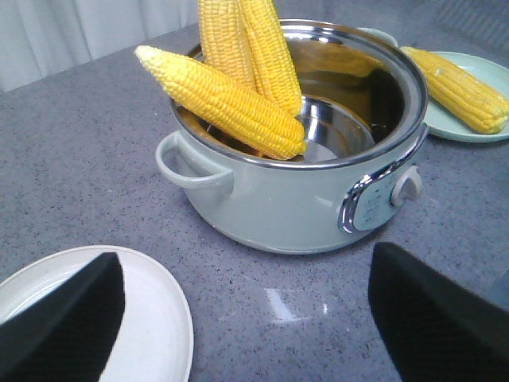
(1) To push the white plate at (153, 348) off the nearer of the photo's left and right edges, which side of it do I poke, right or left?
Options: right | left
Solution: right
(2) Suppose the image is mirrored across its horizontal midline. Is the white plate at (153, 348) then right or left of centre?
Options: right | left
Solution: left
